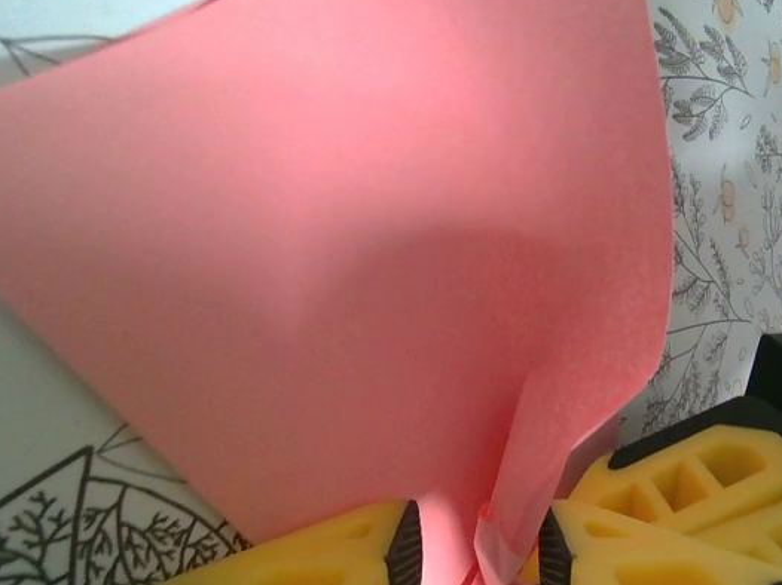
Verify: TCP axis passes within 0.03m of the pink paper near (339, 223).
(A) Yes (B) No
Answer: B
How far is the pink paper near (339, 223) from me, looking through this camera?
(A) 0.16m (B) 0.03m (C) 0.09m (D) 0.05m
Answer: C
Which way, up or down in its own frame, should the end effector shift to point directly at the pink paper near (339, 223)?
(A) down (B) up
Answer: B
